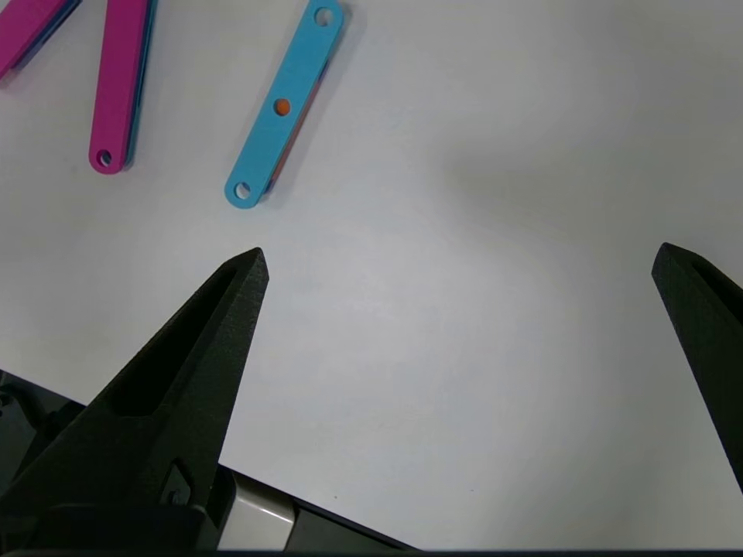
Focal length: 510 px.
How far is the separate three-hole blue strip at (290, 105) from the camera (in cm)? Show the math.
True size ≈ 2.1 cm
Edges: (267, 95), (303, 111)
Apparent size = √((303 − 267)² + (111 − 95)²) = 39 px
Depth = focal length × true size ÷ apparent size = 510 × 2.1 ÷ 39 = 27.5 cm
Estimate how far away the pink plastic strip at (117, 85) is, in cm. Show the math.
True size ≈ 2.2 cm
Edges: (97, 83), (135, 88)
Apparent size = √((135 − 97)² + (88 − 83)²) = 38 px
Depth = focal length × true size ÷ apparent size = 510 × 2.2 ÷ 38 = 29.5 cm
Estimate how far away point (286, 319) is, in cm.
30.2
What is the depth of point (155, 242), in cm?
30.3
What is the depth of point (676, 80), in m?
0.258
